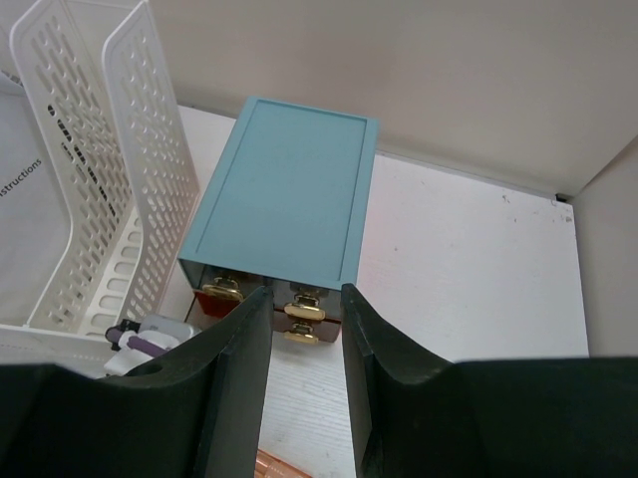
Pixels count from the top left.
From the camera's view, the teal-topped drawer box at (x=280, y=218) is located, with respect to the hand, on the left.
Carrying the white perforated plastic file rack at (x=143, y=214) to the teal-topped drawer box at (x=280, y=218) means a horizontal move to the right in the frame.
